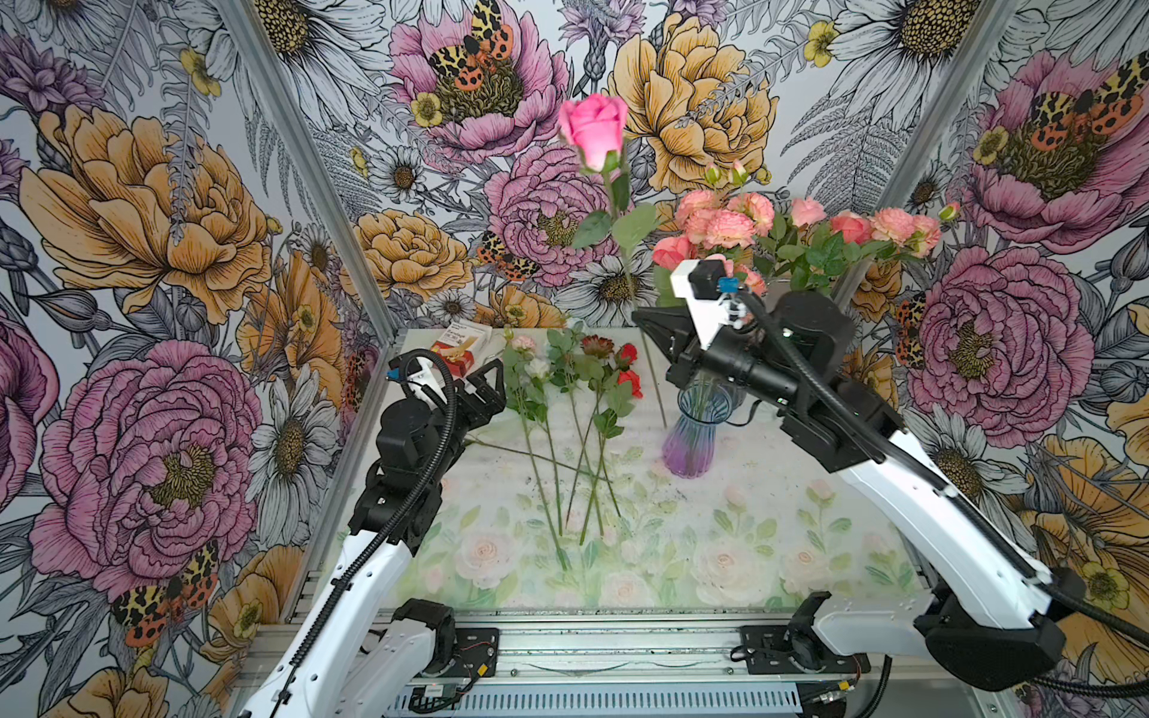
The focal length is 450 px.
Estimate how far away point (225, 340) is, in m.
0.71
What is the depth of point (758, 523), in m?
0.90
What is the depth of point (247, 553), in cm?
75.6
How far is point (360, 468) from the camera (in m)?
0.98
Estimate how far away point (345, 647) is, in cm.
43.9
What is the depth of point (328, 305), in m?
1.00
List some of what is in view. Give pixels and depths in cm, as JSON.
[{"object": "pink purple glass vase", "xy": [689, 447], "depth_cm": 87.0}]
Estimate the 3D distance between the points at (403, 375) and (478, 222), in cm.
55.4
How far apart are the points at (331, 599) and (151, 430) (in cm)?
37.2
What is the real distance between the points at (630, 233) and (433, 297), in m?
0.88
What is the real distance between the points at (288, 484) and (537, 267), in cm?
69.8
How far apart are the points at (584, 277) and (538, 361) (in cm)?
24.7
